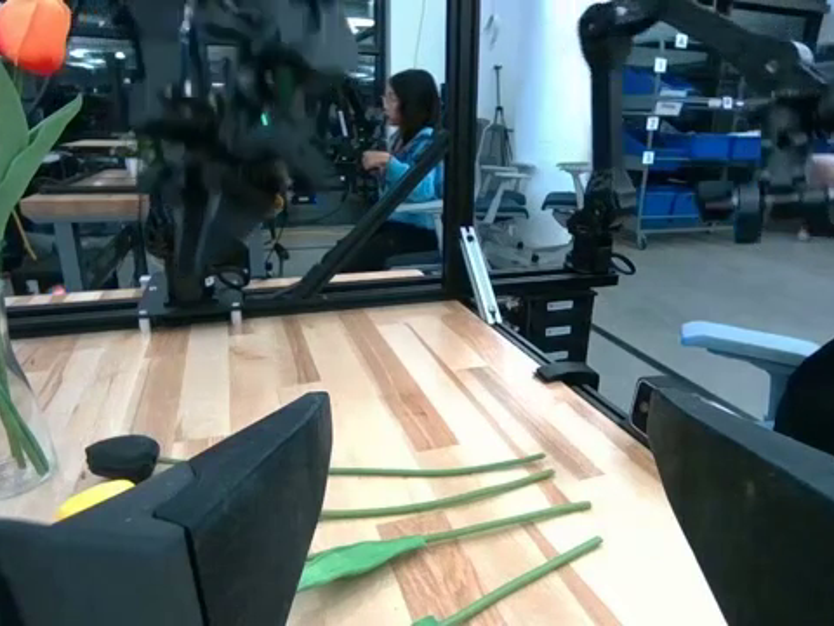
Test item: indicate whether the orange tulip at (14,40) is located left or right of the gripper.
Left.
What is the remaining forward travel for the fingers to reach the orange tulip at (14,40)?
0.243 m.
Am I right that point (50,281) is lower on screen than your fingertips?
No.
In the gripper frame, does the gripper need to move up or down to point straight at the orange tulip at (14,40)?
Up.
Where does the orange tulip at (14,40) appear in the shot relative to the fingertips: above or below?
Above.
